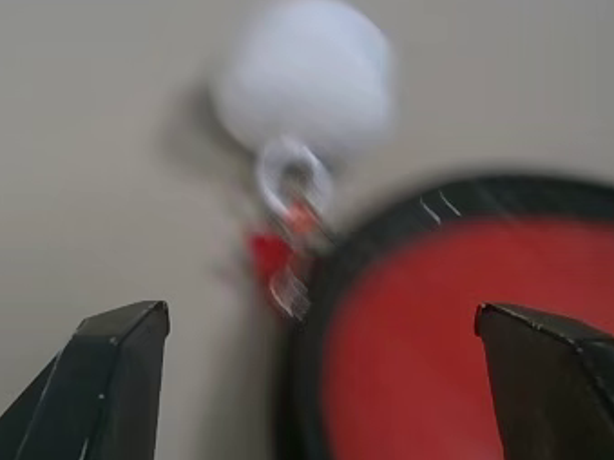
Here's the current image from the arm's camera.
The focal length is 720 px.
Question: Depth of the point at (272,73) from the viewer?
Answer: 22.3 cm

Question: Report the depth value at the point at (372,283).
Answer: 18.9 cm

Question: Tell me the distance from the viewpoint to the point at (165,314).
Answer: 10.8 cm

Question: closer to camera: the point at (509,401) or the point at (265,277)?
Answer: the point at (509,401)

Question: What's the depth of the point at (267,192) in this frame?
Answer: 21.7 cm

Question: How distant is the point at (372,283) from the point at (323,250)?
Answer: 1.7 cm

